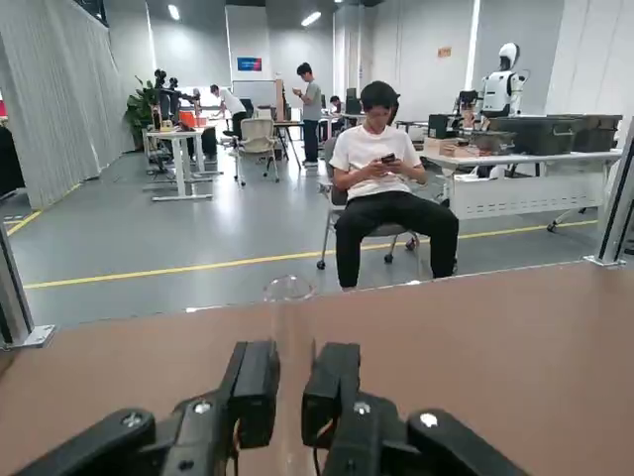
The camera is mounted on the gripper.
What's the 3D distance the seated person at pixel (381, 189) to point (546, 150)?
Around 116 centimeters
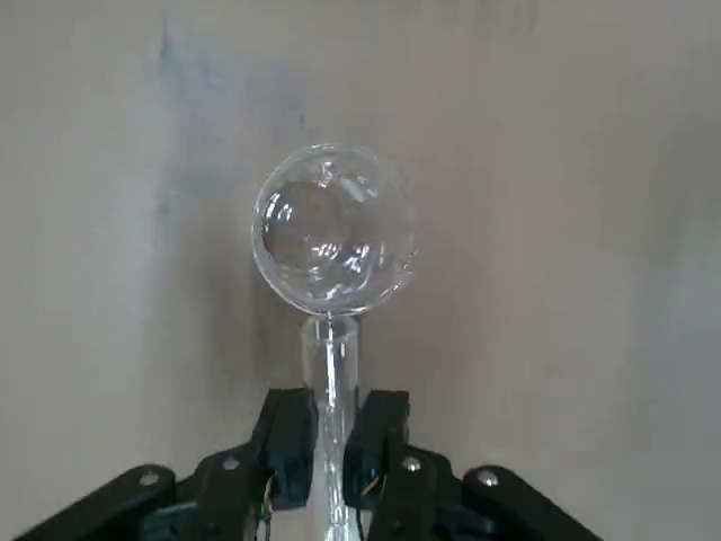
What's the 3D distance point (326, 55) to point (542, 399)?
Around 31 centimeters
